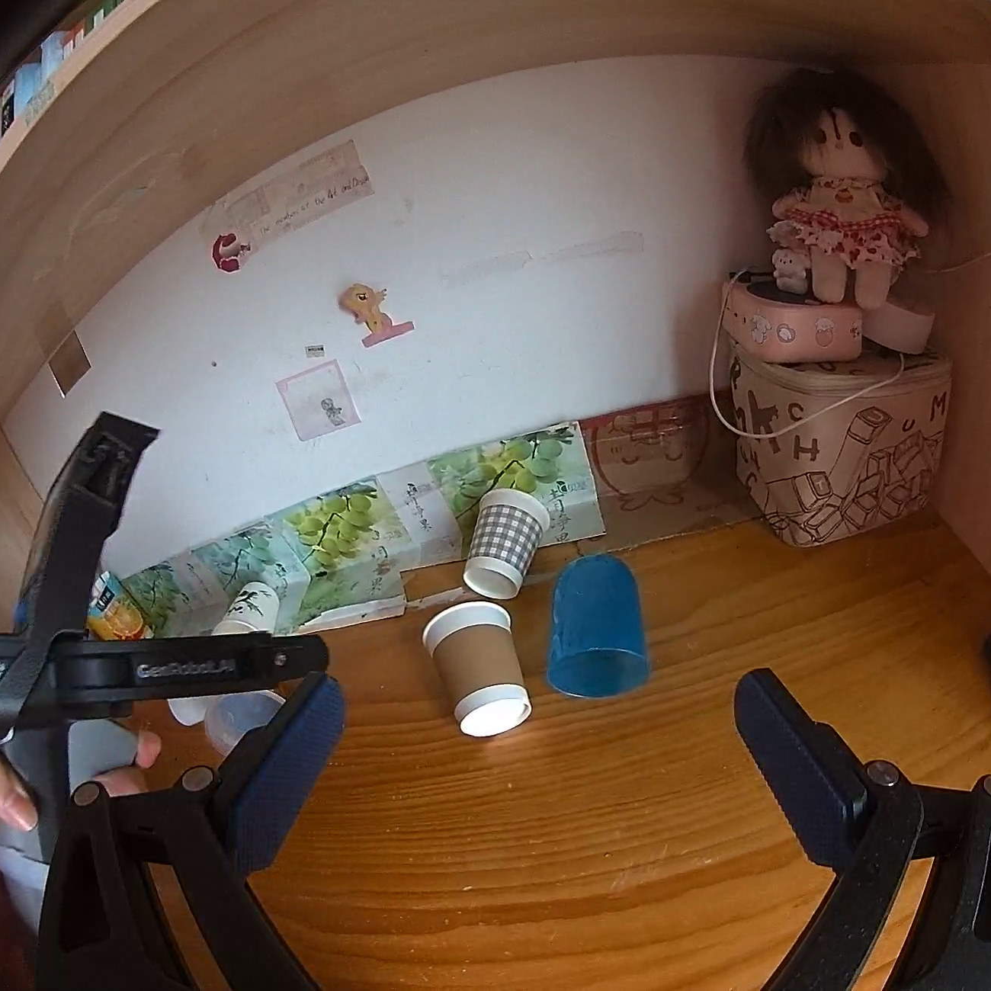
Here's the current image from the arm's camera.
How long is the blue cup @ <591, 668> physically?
Somewhere around 11.1 cm.
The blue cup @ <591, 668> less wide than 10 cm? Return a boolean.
True
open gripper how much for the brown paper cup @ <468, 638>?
5.6 cm
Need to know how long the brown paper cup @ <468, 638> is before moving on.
Looks like 9.9 cm.
